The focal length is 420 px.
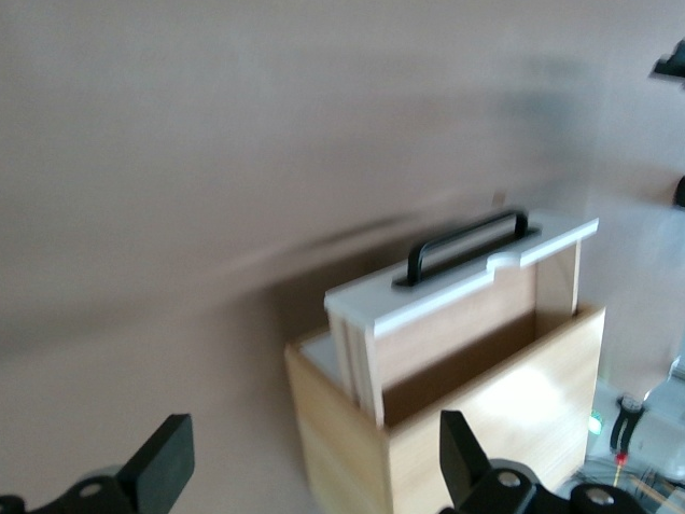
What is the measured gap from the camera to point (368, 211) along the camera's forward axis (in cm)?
53.3

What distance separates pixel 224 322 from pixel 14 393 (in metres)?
0.19

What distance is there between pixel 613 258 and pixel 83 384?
103.7 centimetres

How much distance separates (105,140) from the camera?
358 millimetres

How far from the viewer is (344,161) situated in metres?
0.49

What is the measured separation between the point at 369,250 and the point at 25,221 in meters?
0.36

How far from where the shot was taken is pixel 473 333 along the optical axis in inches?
20.10

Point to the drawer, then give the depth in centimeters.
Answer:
[460, 285], 37.5 centimeters

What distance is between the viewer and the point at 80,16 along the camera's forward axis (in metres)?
0.33

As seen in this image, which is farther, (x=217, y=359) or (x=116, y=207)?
(x=217, y=359)

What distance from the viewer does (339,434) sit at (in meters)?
0.43

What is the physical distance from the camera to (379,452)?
1.191 feet

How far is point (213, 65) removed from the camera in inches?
15.34

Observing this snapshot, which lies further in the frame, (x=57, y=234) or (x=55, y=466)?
(x=55, y=466)

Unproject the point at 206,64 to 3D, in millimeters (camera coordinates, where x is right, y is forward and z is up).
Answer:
(-126, 386, 178)

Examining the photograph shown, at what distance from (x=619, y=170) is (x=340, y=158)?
687 millimetres

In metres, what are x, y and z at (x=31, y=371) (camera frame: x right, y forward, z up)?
(-0.279, 0.371, -0.102)

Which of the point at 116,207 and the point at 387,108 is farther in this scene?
the point at 387,108
